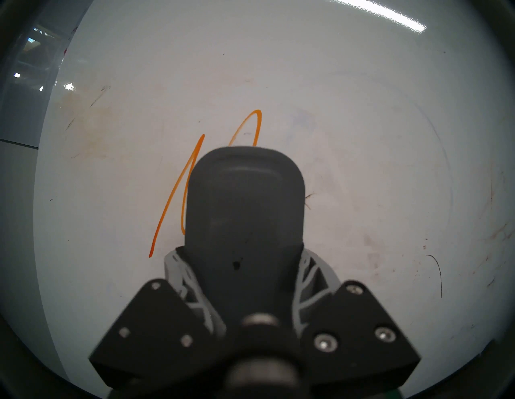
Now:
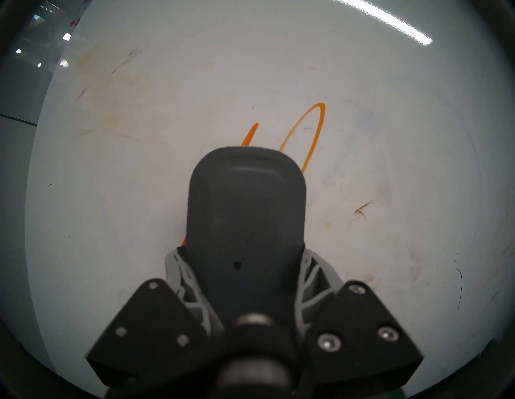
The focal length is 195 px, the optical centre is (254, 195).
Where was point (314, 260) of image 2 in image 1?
on the gripper
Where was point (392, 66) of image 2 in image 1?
[328, 62]
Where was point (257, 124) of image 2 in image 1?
[203, 135]
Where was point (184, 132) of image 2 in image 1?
[147, 148]
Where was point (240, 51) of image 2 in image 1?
[186, 75]
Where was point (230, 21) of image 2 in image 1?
[177, 49]
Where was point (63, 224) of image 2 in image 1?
[64, 230]
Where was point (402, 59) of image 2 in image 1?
[339, 53]
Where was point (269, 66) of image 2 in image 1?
[210, 84]
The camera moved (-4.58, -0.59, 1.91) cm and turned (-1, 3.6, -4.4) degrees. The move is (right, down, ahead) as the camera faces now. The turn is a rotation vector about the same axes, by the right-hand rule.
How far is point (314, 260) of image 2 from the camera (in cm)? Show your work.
Same point in image 1: it moves with the camera, so can't triangulate
Estimated depth ≈ 10.0 cm
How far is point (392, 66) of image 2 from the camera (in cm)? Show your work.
Same point in image 1: (328, 62)
Lens distortion: too large to triangulate
Estimated depth ≈ 12.3 cm
